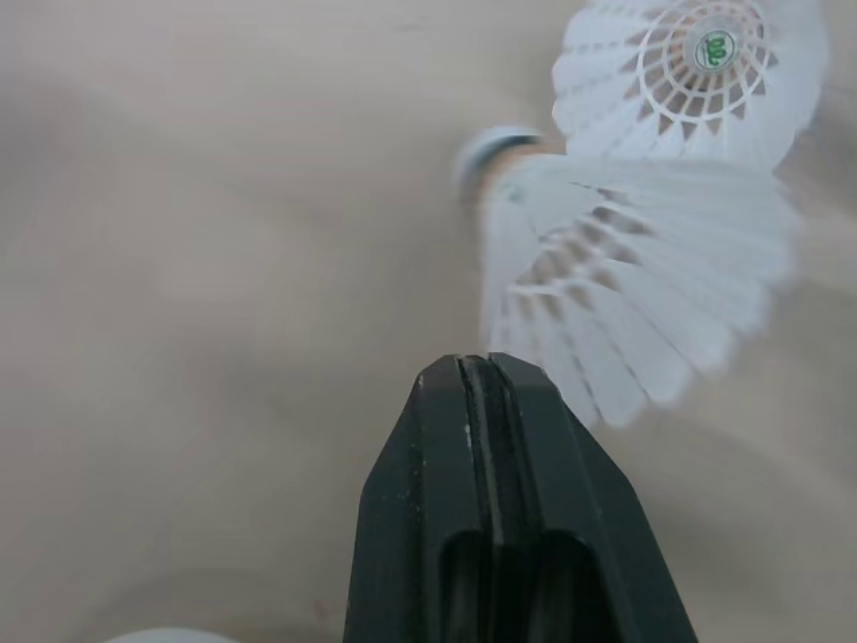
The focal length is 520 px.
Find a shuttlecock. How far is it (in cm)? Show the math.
Pixel: (662, 79)
Edges: (555, 85), (821, 85)
Apparent size = 821 - 555 = 266 px
Physical size ≈ 7.5 cm
Distance = focal length · physical size / apparent size = 520 · 7.5 / 266 = 14.7 cm
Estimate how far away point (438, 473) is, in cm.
6.2
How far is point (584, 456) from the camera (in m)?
0.067
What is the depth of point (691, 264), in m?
0.127
